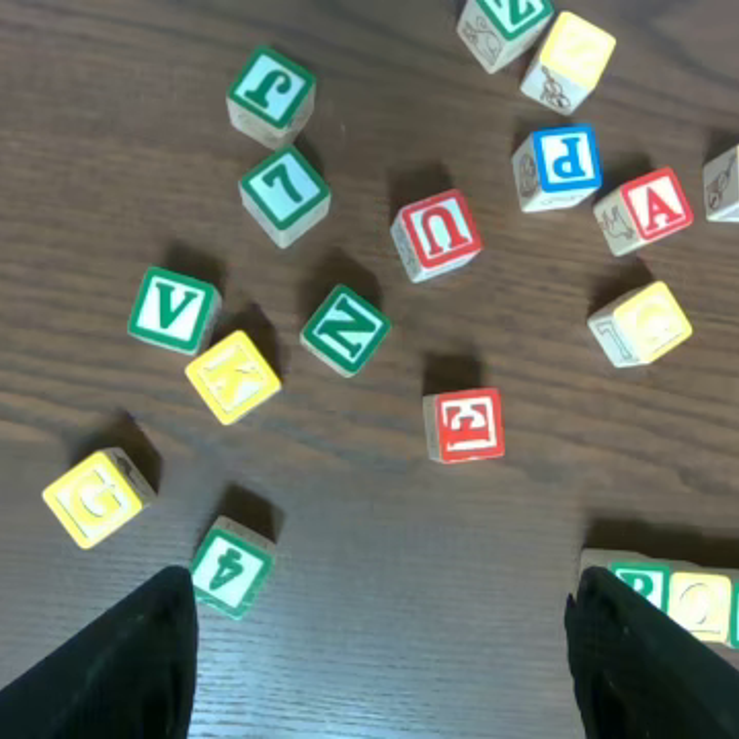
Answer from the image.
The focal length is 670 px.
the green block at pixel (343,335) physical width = 30 mm
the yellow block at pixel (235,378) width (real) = 30 mm
